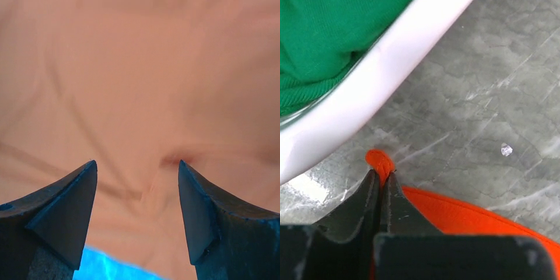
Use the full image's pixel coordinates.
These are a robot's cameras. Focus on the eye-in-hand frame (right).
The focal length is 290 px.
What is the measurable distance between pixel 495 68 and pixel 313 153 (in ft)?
0.396

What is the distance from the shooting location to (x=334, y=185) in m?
0.149

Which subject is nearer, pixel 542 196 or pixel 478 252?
pixel 478 252

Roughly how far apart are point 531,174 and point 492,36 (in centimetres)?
7.9

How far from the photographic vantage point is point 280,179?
0.061 metres

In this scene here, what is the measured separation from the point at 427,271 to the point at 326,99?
4.4cm

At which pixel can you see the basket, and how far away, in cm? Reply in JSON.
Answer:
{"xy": [382, 69], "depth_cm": 6.1}

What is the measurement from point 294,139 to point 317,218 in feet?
0.339

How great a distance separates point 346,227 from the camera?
7.5 centimetres

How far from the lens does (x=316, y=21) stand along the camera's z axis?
79mm

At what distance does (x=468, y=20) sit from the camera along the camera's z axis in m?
0.150

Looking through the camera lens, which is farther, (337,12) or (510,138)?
(510,138)

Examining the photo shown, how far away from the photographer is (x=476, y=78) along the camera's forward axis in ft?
0.506

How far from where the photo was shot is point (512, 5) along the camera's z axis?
153mm

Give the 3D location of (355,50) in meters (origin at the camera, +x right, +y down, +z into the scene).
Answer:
(-0.020, -0.027, 0.085)

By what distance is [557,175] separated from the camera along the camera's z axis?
168mm

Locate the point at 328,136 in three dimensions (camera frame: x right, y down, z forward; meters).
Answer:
(-0.020, -0.001, 0.061)

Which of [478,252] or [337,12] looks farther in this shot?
[337,12]
